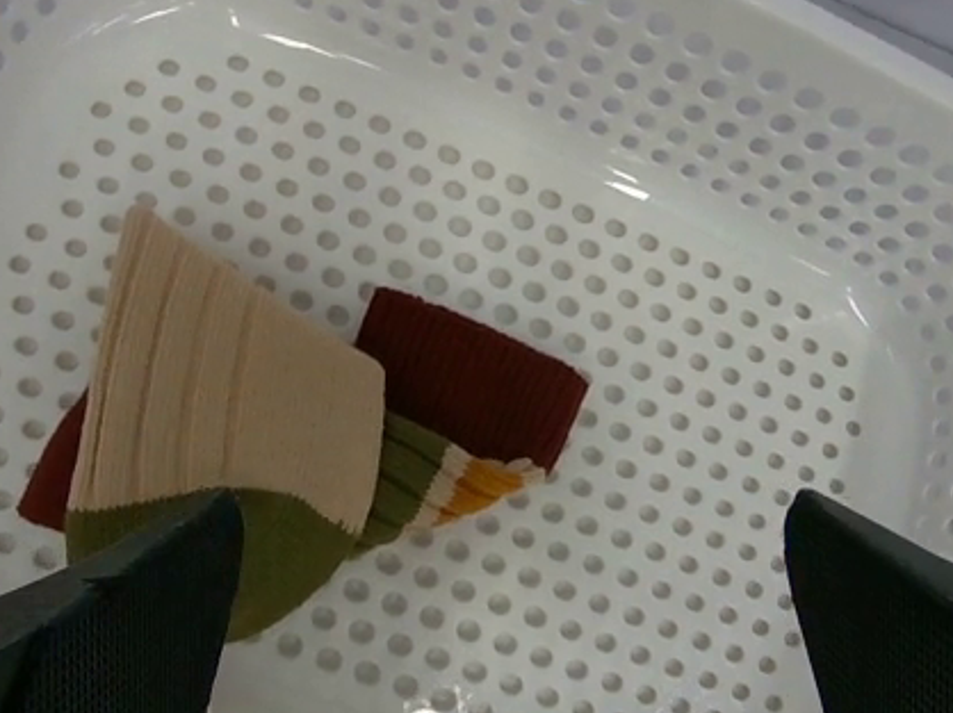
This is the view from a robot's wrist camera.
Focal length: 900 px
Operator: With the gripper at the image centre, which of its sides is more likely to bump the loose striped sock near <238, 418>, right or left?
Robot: left
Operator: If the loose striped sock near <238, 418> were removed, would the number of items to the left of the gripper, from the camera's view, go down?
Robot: yes
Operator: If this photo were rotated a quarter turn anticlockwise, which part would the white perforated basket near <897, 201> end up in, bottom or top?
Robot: top
